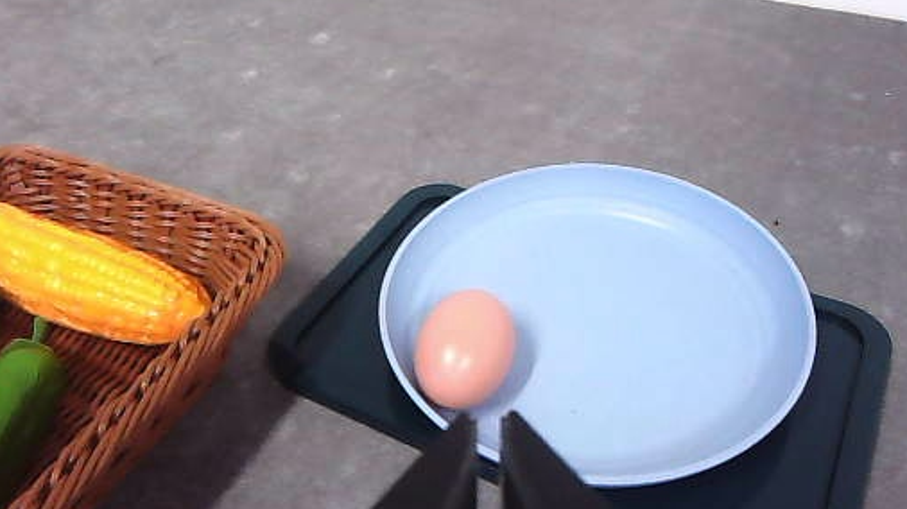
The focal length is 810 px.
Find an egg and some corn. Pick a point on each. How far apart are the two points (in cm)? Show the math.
Egg: at (466, 337), depth ≈ 34.5 cm
Corn: at (85, 280), depth ≈ 36.6 cm
Gap in the image plane ≈ 17.4 cm
Depth gap = 36.6 − 34.5 = 2.1 cm
Distance = √(gap in the image plane² + depth gap²) = √(17.4² + 2.1²) = 17.5 cm
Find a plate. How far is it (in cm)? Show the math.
Position in the image: (658, 305)
Opposite edges: (387, 269), (806, 374)
Size in the image = √((806 − 387)² + (374 − 269)²) = 432 px
Actual size ≈ 19.5 cm
Distance = focal length × actual size / size in the image = 810 × 19.5 / 432 = 36.6 cm
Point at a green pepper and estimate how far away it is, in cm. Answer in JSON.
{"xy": [6, 423], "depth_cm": 31.9}
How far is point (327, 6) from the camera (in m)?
0.689
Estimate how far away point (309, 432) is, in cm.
36.2
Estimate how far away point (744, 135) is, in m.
0.533
